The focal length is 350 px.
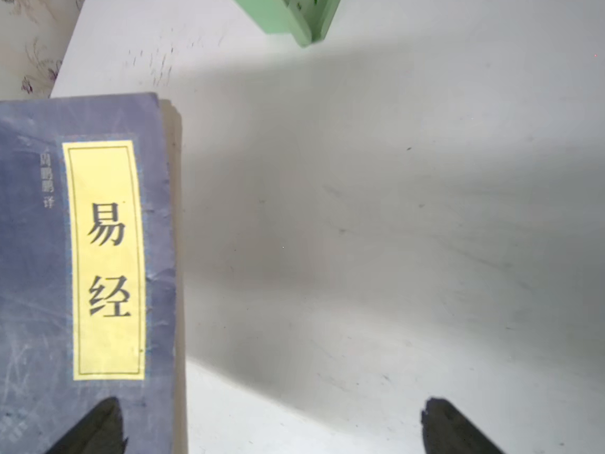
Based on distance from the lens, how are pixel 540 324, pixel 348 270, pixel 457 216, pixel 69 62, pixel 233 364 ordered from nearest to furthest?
pixel 540 324 → pixel 457 216 → pixel 348 270 → pixel 233 364 → pixel 69 62

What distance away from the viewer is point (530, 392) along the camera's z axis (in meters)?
0.19

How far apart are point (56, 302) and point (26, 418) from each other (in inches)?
1.79

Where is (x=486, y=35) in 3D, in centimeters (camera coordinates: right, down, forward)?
(12.1, -12.0, 24.5)

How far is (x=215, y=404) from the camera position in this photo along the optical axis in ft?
0.87

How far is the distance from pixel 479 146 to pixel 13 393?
0.886 ft

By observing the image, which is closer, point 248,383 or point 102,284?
point 102,284

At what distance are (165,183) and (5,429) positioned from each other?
0.378 ft

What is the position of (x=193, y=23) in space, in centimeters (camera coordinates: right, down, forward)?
(-13.1, -22.9, 40.6)

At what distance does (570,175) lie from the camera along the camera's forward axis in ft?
0.67

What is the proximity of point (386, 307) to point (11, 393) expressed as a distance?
195 millimetres

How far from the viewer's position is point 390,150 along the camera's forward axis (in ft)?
0.83

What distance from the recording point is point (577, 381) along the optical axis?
18.4cm

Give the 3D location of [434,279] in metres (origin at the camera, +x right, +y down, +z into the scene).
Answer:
(0.077, 0.029, 0.222)

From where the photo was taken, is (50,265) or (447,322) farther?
(447,322)

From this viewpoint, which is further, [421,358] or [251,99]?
[251,99]

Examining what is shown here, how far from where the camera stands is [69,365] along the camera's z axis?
0.466 ft

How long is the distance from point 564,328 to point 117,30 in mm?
595

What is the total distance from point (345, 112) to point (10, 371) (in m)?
0.25

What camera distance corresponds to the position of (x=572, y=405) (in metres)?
0.18

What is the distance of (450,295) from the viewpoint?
21.6 cm

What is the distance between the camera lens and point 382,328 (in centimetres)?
22.8

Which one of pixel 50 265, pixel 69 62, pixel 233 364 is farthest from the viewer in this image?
pixel 69 62
